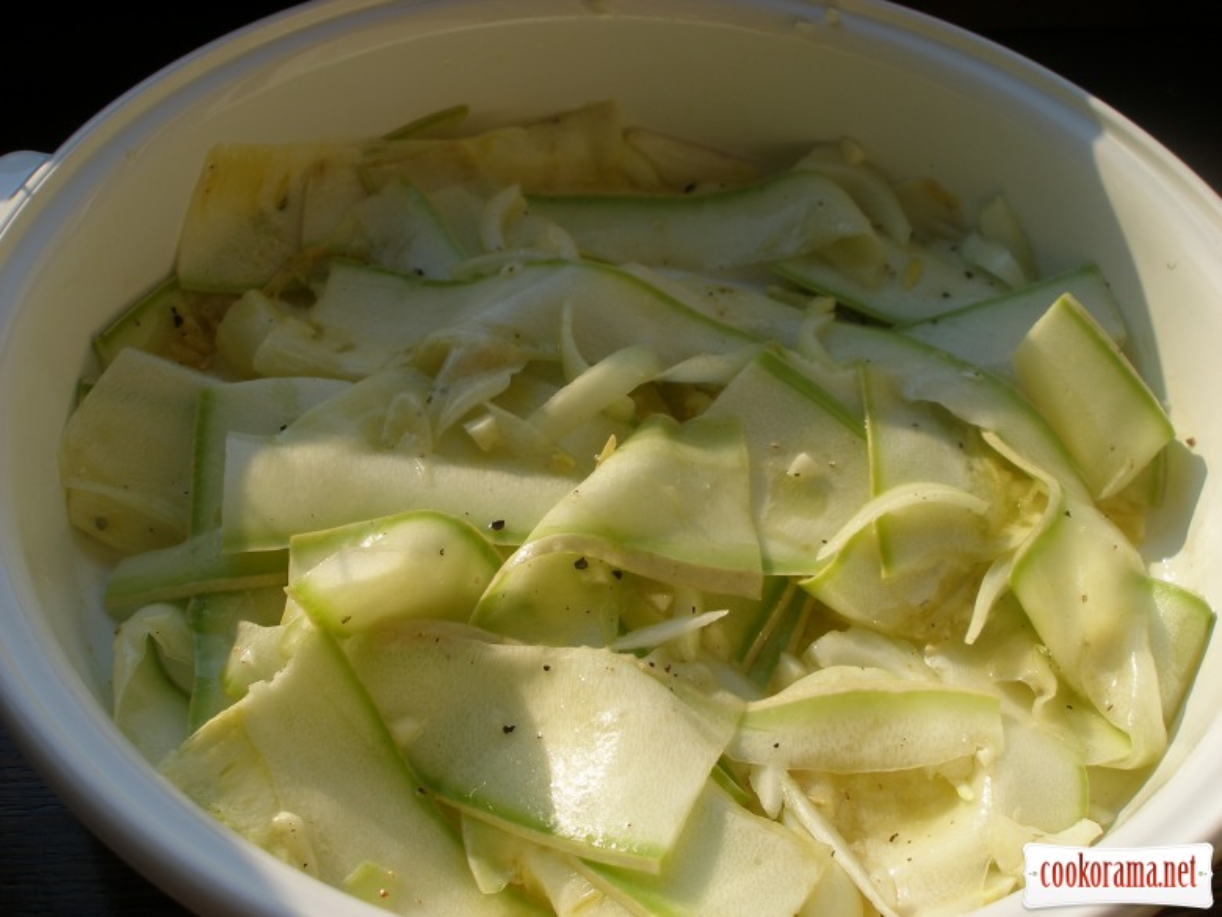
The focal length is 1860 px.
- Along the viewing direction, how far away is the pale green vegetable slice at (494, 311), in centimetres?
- 38.3 centimetres.
